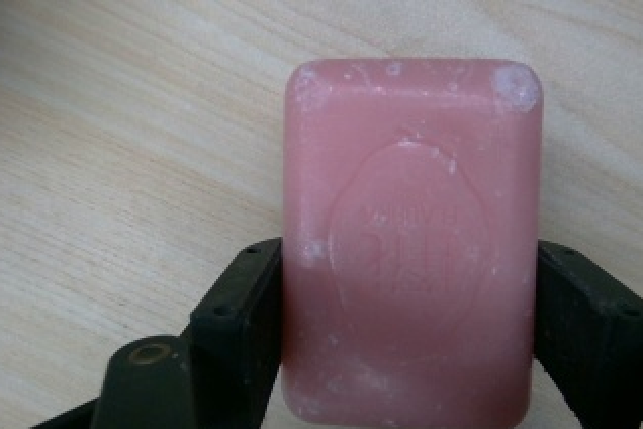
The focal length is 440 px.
length (the pink soap bar) ... 6.9 cm
the pink soap bar span across ... 4.7 cm
the pink soap bar z distance from camera ... 7.8 cm
